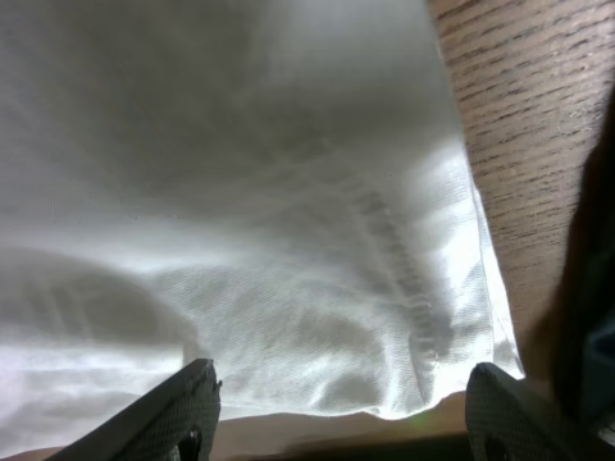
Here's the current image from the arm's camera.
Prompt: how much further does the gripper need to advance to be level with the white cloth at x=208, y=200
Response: 5 mm

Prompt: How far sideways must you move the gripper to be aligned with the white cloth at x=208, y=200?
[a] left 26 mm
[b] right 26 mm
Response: [a] left 26 mm

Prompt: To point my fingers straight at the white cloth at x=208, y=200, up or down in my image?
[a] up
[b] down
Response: [a] up

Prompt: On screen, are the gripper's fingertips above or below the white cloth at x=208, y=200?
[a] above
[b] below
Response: [b] below

